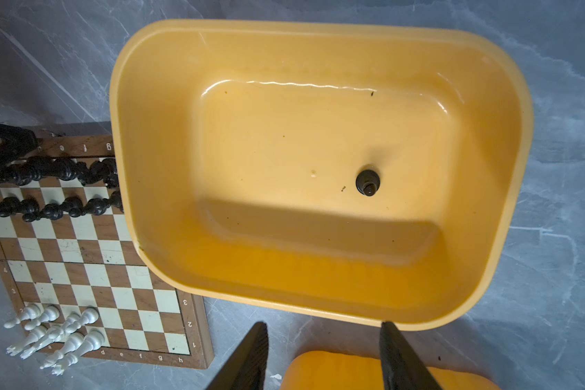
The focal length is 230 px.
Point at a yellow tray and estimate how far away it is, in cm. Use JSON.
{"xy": [256, 111], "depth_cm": 19.5}
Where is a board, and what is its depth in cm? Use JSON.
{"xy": [71, 264], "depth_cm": 24.9}
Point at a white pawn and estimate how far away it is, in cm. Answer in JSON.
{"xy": [94, 339], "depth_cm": 26.2}
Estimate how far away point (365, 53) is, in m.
0.134
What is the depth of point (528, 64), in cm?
16.6
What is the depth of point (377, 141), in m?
0.188
